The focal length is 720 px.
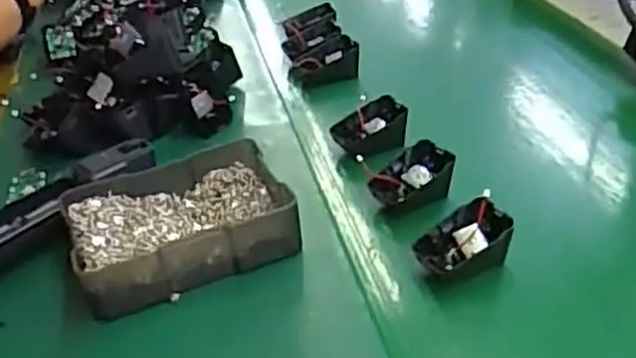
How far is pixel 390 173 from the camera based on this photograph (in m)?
0.61

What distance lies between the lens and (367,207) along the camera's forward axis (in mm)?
620

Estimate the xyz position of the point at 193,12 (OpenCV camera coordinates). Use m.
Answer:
(-0.154, -0.206, 0.902)

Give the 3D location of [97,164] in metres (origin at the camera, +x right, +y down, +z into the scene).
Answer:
(-0.184, -0.012, 0.606)

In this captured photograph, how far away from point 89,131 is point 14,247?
0.15 meters

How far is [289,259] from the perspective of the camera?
538 millimetres

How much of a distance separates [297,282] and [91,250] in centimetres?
14.9

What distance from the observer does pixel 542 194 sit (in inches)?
54.63

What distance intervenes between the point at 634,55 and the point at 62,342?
0.61 meters

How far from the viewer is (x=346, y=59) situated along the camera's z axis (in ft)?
2.63

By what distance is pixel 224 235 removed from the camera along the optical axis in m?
0.51

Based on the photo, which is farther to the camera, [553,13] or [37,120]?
[553,13]

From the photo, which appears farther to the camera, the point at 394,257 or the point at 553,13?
the point at 553,13

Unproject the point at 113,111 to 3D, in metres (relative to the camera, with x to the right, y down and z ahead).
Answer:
(-0.197, -0.065, 0.703)

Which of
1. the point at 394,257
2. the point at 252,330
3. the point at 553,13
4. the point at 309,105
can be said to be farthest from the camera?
the point at 553,13

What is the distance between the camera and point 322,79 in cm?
82.0

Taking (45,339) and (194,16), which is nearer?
(45,339)

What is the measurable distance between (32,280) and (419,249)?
0.29 metres

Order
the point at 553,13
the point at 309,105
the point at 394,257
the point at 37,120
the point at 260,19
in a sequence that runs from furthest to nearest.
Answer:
the point at 260,19 → the point at 553,13 → the point at 309,105 → the point at 37,120 → the point at 394,257

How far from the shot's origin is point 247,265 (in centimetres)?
53.3

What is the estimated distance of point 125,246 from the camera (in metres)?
0.53

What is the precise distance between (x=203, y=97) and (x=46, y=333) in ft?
0.94

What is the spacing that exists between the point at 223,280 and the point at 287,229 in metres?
0.06
